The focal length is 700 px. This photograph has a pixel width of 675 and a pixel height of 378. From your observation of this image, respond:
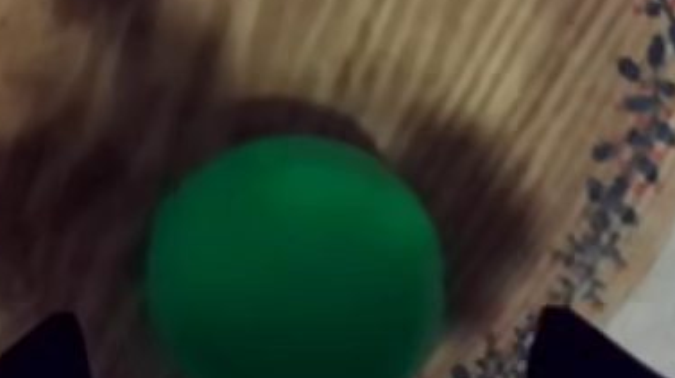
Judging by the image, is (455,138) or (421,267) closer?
(421,267)

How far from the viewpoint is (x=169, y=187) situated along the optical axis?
0.173 m

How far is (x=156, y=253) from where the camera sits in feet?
0.432

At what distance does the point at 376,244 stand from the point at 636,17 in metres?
0.095

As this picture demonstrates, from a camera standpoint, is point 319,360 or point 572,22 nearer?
point 319,360

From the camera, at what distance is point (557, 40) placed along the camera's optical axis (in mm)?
168

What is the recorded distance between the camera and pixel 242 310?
126 millimetres

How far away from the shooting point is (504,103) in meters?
0.172

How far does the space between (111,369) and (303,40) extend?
10.3cm

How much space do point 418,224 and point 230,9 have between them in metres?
0.071

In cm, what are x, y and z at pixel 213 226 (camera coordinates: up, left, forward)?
(-0.7, 2.3, 12.6)

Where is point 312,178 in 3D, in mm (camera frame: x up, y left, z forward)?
(2, 5, 128)

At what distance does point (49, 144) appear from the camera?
0.166 meters

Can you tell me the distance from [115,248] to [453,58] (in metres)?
0.099

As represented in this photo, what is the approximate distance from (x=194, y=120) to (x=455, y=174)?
6.7 centimetres

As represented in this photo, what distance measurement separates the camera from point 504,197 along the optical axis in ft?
0.582

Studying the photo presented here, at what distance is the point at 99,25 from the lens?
0.160 meters

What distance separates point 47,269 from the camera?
17.5cm

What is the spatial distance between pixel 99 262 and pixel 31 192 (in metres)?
0.026

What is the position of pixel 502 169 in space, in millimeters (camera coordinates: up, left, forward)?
(5, -42, 176)
